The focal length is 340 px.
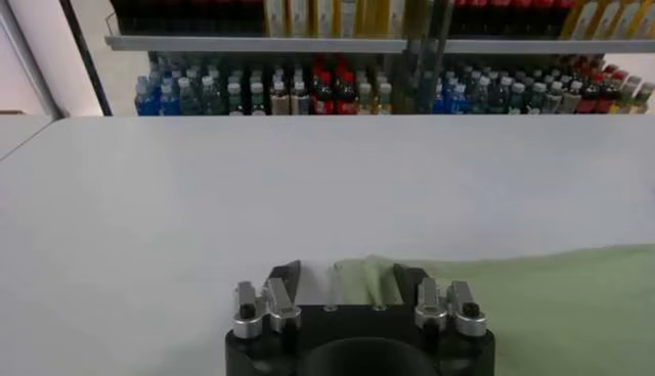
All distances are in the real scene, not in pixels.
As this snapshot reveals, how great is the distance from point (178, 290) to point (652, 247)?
35.8cm

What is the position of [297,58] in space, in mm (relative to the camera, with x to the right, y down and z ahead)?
(-111, -491, 1229)

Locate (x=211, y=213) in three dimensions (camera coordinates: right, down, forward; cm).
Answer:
(-9.6, 1.6, 27.9)

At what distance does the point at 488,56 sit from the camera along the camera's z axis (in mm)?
1315

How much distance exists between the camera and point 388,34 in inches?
40.52

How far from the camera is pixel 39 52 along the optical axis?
153.5cm

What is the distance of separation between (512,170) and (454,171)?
0.061 metres

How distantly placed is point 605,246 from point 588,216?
3.7 centimetres

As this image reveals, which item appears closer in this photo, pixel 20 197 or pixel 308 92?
pixel 20 197

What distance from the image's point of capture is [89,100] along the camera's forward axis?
1.687m

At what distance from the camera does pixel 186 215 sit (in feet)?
0.904

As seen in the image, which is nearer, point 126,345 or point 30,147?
point 126,345

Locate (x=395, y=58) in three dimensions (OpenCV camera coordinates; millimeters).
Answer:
(228, -453, 1132)

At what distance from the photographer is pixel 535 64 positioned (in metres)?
1.340

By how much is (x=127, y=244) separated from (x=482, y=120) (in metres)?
0.413

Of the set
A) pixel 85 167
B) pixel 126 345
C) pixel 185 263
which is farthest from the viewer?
pixel 85 167

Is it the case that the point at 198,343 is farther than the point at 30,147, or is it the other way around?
the point at 30,147

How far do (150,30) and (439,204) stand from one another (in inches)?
40.26

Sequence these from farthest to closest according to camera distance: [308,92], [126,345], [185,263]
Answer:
[308,92] > [185,263] > [126,345]

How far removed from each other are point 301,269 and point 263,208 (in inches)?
2.81

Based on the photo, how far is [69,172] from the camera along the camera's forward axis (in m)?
0.315

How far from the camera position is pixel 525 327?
20.7 centimetres

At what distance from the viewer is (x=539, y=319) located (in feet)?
0.695
